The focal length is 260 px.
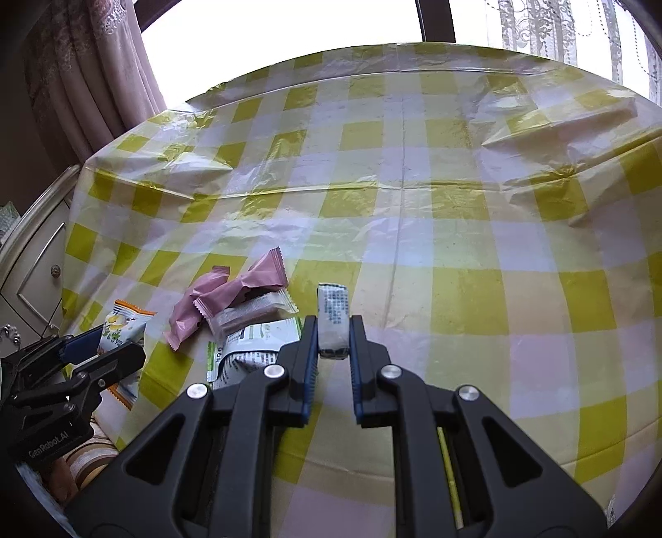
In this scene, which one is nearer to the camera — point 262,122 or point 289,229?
point 289,229

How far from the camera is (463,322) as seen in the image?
0.146 m

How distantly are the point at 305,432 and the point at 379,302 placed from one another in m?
0.099

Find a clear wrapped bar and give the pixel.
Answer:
(253, 313)

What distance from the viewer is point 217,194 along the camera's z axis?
338mm

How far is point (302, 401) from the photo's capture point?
0.230 ft

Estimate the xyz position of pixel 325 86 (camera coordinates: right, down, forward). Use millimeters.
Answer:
(-16, -281, 350)

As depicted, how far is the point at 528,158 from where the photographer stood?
198 mm

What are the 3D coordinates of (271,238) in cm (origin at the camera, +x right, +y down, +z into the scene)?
(-6.3, -1.9, 24.7)

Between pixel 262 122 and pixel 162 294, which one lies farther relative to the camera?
pixel 262 122

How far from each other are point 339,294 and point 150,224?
1.182 feet

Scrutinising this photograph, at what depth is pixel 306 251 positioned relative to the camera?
223mm

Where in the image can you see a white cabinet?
(33, 265)

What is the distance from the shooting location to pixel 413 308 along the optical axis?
162 mm

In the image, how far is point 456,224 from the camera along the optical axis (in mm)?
202

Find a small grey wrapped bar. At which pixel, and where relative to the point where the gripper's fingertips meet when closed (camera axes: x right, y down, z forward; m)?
(333, 319), offset (-0.002, -0.010, -0.020)

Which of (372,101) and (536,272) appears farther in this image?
(372,101)

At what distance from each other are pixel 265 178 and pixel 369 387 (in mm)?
301

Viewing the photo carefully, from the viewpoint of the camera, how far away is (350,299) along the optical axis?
179 mm

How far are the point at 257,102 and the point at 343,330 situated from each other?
44.9 cm
